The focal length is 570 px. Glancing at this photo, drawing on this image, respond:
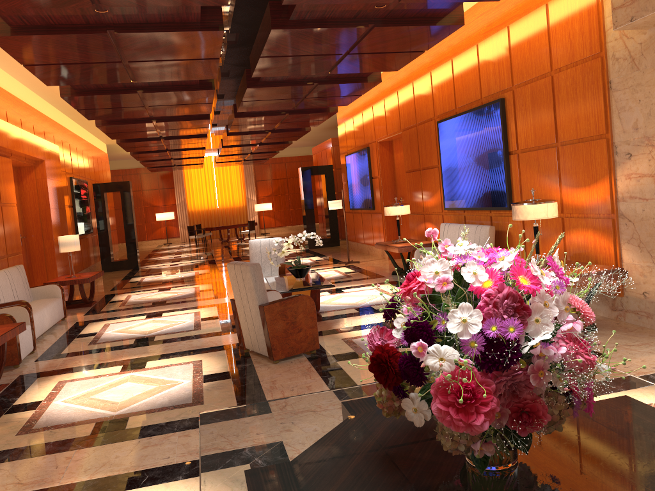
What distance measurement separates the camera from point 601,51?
18.3 feet

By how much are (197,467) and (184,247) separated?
2064cm

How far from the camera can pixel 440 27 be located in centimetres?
632

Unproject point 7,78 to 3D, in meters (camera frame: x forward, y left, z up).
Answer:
(9.86, 5.56, 2.50)

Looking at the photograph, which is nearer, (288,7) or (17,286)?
(288,7)

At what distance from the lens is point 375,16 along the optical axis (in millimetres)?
6003

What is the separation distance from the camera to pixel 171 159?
1953cm

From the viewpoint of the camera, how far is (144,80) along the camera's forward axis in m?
7.53

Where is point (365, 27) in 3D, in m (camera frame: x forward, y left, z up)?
(6.06, -0.41, 2.08)

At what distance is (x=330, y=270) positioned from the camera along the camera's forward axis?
462 inches

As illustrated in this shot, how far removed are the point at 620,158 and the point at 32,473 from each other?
5.51m

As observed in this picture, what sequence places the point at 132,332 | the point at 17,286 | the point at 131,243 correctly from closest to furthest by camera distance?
1. the point at 132,332
2. the point at 17,286
3. the point at 131,243

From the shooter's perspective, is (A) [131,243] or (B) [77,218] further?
(A) [131,243]

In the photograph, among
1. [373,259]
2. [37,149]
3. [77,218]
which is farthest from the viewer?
[77,218]

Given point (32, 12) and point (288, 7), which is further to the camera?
point (288, 7)

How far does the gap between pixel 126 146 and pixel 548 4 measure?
11201mm

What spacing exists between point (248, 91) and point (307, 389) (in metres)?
5.64

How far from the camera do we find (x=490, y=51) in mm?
7518

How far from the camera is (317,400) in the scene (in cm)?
216

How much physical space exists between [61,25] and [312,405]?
15.8 ft

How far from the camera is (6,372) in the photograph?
5.94m

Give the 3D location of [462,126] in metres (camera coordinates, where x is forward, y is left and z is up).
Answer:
(8.42, -2.00, 1.43)

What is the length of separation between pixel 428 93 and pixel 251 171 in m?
19.3
